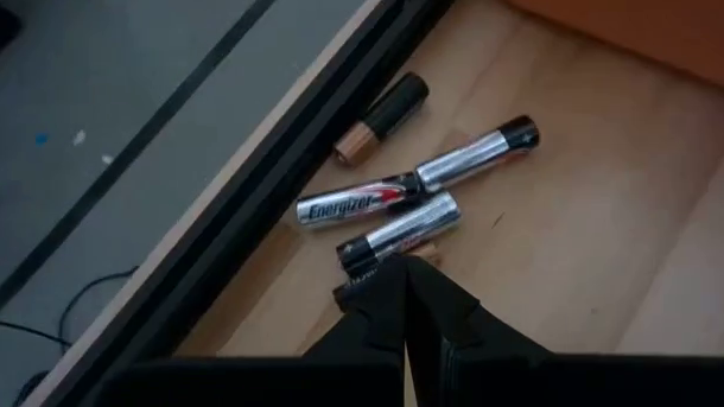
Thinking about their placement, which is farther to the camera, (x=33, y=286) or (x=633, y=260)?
(x=33, y=286)

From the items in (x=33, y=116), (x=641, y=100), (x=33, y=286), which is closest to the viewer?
(x=641, y=100)

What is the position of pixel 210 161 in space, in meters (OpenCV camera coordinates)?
(-0.479, -0.131, 1.213)

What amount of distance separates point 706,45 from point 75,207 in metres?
1.56

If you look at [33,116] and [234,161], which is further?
[33,116]

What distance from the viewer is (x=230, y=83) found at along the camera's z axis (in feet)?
4.28

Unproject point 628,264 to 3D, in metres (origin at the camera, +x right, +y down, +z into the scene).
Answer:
(0.095, 0.022, 0.136)

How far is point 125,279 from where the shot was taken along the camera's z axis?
44.53 inches

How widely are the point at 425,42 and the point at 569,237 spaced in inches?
4.30

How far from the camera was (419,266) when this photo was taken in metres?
0.10

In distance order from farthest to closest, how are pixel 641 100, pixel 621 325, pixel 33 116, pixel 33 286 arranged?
pixel 33 116 → pixel 33 286 → pixel 641 100 → pixel 621 325

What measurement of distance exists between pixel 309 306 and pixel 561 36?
6.33 inches

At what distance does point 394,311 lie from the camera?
0.235ft

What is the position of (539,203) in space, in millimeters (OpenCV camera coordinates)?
(69, 0, 149)

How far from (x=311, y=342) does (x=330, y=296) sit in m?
0.02

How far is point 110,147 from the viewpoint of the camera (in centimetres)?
131.5

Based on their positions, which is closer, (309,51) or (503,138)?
(503,138)

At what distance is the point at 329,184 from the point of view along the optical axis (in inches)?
6.59

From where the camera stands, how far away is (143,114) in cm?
133.7

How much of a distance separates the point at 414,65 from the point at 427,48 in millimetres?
11

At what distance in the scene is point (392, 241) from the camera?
0.470 ft

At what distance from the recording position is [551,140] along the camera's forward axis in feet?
0.51

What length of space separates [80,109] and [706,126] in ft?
5.74
